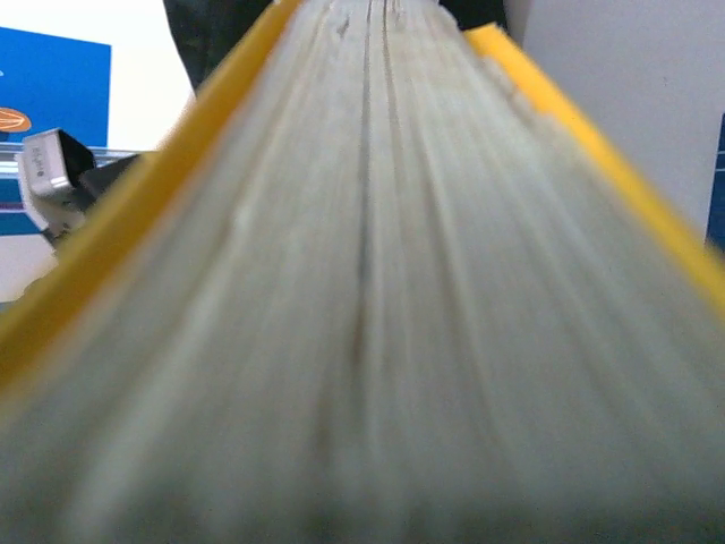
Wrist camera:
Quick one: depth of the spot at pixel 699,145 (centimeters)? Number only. 15.5
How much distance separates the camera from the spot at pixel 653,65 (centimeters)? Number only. 16.5
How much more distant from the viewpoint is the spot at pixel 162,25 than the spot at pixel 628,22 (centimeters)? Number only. 38.5
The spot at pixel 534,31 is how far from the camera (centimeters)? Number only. 20.5
